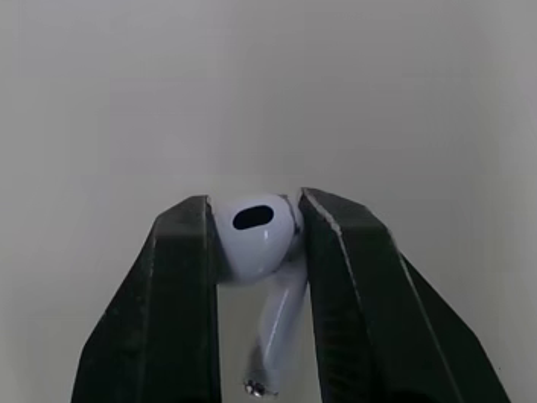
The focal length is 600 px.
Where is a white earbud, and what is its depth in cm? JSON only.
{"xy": [259, 227], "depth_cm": 9.0}
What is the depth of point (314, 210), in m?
0.088
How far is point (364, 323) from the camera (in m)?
0.066
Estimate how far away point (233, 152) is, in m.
0.114
